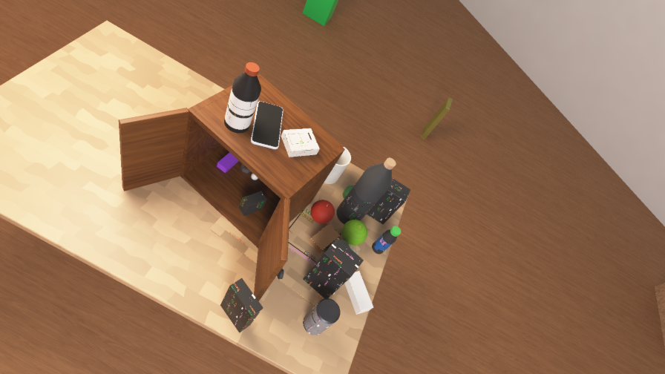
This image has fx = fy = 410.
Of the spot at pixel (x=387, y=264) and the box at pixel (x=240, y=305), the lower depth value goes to the box at pixel (x=240, y=305).
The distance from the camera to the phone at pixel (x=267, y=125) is 109 cm.
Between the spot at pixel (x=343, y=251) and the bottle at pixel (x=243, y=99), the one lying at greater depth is the spot at pixel (x=343, y=251).
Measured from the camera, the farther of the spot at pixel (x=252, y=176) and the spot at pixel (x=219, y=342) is the spot at pixel (x=219, y=342).
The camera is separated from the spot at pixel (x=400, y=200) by 133 cm.
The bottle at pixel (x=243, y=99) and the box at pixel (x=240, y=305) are 48 cm apart.
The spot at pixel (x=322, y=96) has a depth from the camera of 272 cm.
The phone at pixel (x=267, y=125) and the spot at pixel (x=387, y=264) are 133 cm apart.
